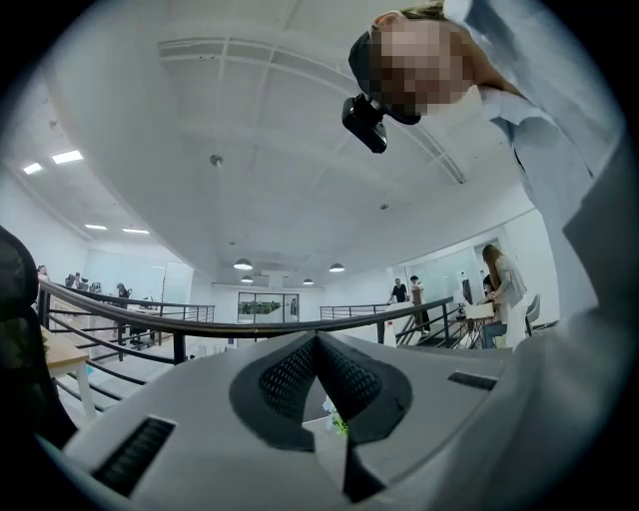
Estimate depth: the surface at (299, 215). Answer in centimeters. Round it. 396 centimeters
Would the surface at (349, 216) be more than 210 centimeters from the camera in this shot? Yes
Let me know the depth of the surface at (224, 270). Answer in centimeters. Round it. 617 centimeters
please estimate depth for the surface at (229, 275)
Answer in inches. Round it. 247 inches
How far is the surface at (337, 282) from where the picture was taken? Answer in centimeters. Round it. 696 centimeters
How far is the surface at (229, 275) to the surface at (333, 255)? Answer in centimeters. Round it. 488 centimeters
